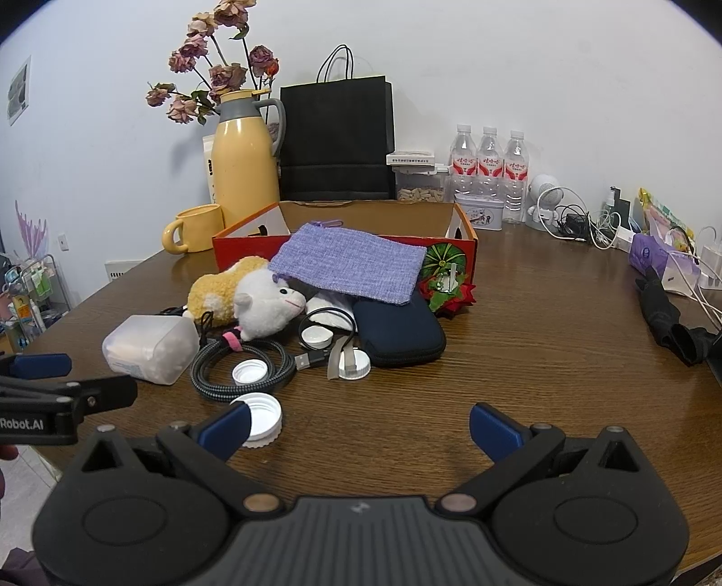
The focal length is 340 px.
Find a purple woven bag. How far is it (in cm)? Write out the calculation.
Location: (352, 264)
Endpoints: (281, 246), (417, 277)
Apparent span = √((417 - 281)² + (277 - 246)²) = 139 px
Real span ≈ 14.1 cm
Distance from the camera = focal length · real span / apparent span = 340 · 14.1 / 139 = 34.5 cm
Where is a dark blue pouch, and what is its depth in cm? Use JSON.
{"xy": [397, 331], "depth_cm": 27.6}
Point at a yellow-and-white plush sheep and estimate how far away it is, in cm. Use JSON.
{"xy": [253, 300], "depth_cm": 27.1}
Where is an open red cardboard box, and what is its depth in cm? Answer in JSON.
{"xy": [253, 246], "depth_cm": 38.9}
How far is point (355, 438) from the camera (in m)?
0.216
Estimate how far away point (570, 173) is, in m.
0.646
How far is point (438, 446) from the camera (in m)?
0.206
